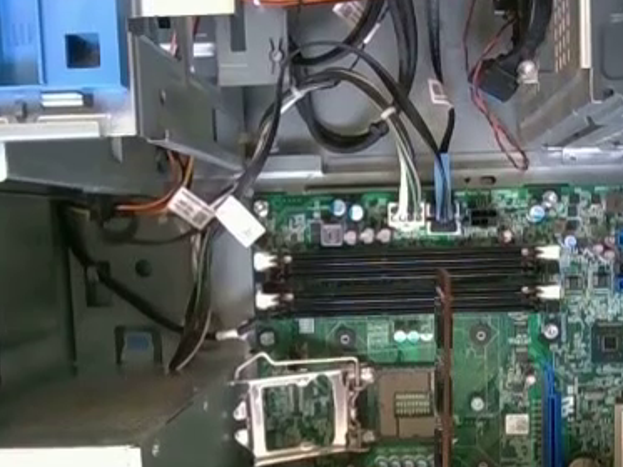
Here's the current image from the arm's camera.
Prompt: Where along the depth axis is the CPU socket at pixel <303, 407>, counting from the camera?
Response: 0.367 metres

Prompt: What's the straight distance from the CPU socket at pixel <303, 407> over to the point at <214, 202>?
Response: 0.123 metres

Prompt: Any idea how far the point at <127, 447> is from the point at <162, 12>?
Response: 0.146 metres

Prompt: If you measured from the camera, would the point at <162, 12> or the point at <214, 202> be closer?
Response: The point at <162, 12>

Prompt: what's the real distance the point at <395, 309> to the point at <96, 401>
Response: 0.154 metres

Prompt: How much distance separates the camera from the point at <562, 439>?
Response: 0.347 metres

